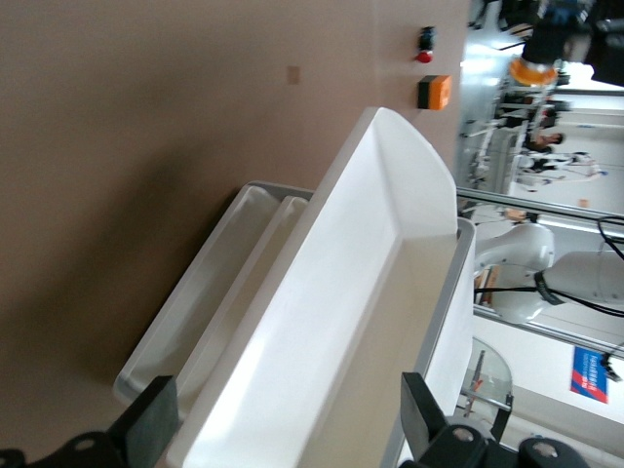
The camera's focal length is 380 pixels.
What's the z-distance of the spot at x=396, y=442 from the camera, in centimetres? About 26.9cm.
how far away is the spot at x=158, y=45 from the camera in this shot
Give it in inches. About 13.5in.
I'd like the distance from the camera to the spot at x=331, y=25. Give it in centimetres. About 58.0cm.
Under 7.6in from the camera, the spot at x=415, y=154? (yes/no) No.
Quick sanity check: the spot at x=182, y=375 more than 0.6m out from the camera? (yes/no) No.
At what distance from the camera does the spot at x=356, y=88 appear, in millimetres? About 689mm.
